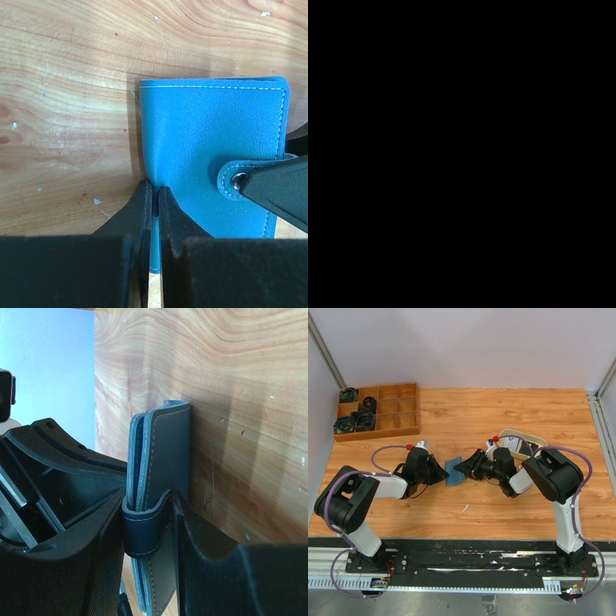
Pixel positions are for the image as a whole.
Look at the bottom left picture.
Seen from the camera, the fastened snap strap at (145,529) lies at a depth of five inches.
